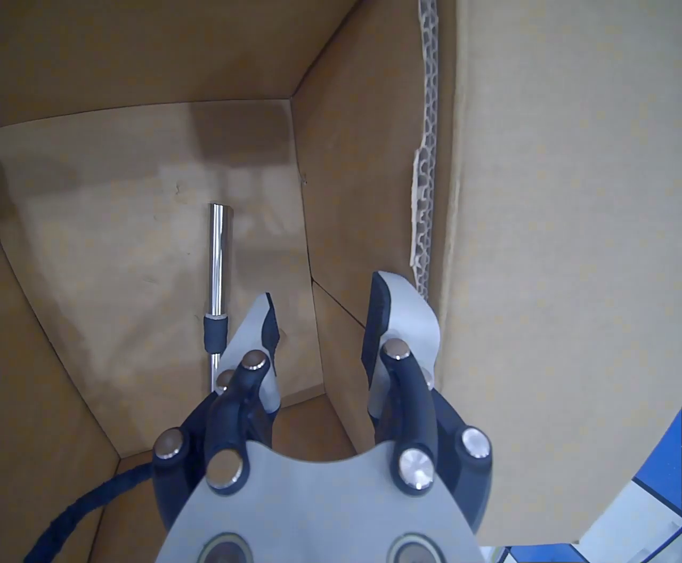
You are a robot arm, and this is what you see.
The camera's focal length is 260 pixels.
Q: Estimate the distance between the camera and the rod at pixel (218, 257).
A: 21.0cm
Q: Estimate the distance between the camera and pixel (461, 145).
A: 8.9cm
Q: Estimate the distance between the camera and pixel (383, 117).
A: 11.2cm
Q: Estimate the distance between the camera and pixel (522, 373).
A: 11.8cm
Q: Estimate the distance between the camera and pixel (502, 359).
A: 11.7cm
Q: Estimate the distance between the camera and pixel (86, 261).
A: 19.4cm
Q: I want to know how far pixel (197, 291) is from the camera.
A: 22.7cm
Q: What is the distance between the rod at pixel (218, 257) and pixel (383, 117), measured point to point?
A: 16.3cm
